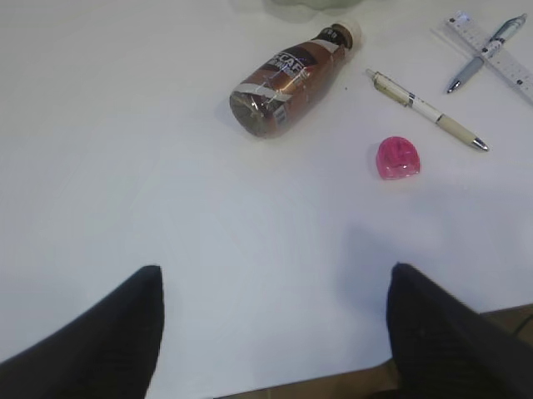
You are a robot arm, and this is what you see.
the bottle at 278,91 span across (centimeters):
5.7
the bottle at 278,91 real-world length (centimeters):
16.9
